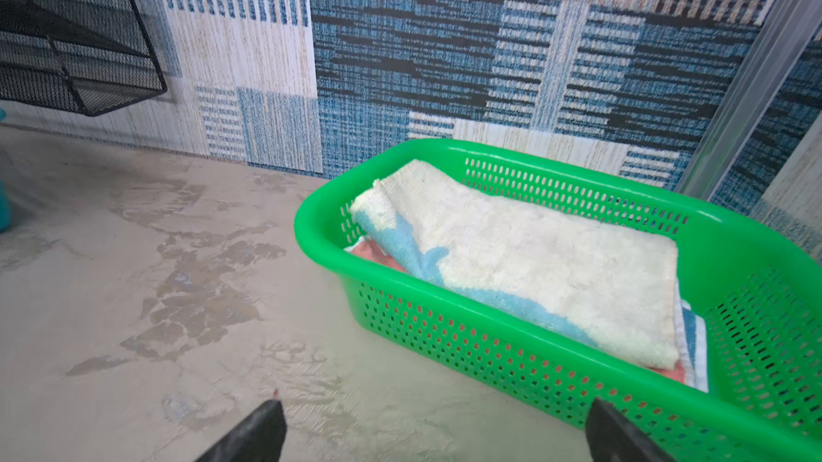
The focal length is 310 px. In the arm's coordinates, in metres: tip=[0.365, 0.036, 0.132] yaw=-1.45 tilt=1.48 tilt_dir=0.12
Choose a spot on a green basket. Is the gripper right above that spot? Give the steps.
Green basket: pixel (476, 347)
Where the gripper would land: below the image
Error right in the image: about 0.033 m
Error up in the image: about 0.085 m
Image right, in the arm's axes = (cos(yaw), sin(yaw)) = (cos(-1.45), sin(-1.45)) = (0.121, -0.993)
Image up, in the arm's axes = (-sin(yaw), cos(yaw)) = (0.993, 0.121)
Move = error right * image right + error up * image up = 0.033 * (0.121, -0.993) + 0.085 * (0.993, 0.121) = (0.088, -0.022) m
New position = tip + move = (0.365, 0.036) + (0.088, -0.022) = (0.453, 0.014) m
Length of the move = sqrt(0.088^2 + (-0.022)^2) = 0.091 m
Lined up (within 0.02 m)? 0.091 >= 0.02, so no
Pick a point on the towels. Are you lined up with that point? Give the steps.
Towels: pixel (525, 260)
Where the gripper would land: below the image
Error right in the image: about 0.078 m
Error up in the image: about 0.154 m
Image right, in the arm's axes = (cos(yaw), sin(yaw)) = (cos(-1.45), sin(-1.45)) = (0.121, -0.993)
Image up, in the arm's axes = (-sin(yaw), cos(yaw)) = (0.993, 0.121)
Move = error right * image right + error up * image up = 0.078 * (0.121, -0.993) + 0.154 * (0.993, 0.121) = (0.162, -0.059) m
New position = tip + move = (0.365, 0.036) + (0.162, -0.059) = (0.527, -0.023) m
Length of the move = sqrt(0.162^2 + (-0.059)^2) = 0.172 m
Lined up (within 0.02 m)? 0.172 >= 0.02, so no
